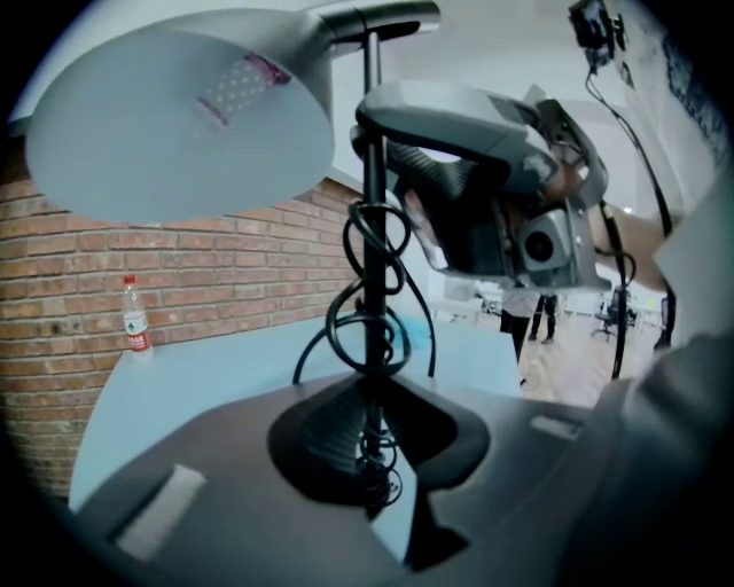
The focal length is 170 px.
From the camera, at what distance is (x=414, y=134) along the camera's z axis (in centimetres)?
7.1

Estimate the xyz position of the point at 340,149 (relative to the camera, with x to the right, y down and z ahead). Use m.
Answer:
(-0.124, -0.616, 0.626)

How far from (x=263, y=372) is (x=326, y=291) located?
532mm

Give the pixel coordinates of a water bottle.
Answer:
(135, 317)

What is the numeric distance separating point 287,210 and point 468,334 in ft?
3.070

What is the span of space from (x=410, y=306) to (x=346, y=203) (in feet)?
2.548

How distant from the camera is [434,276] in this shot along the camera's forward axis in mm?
1481

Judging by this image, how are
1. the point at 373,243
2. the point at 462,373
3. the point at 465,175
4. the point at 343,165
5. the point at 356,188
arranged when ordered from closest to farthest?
the point at 373,243 → the point at 465,175 → the point at 462,373 → the point at 343,165 → the point at 356,188

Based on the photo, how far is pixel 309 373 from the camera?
39.0 centimetres

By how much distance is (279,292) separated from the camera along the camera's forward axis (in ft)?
2.181

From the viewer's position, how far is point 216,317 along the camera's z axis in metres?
0.480

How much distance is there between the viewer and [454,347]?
0.559 meters

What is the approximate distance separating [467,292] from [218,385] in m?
1.755

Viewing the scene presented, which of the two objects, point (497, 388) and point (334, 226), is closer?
point (497, 388)

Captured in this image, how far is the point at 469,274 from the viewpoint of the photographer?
0.113m

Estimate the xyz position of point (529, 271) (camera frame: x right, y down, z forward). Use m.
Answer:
(0.119, -0.014, 0.101)

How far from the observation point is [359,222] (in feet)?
0.250

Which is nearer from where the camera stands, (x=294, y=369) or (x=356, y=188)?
(x=294, y=369)
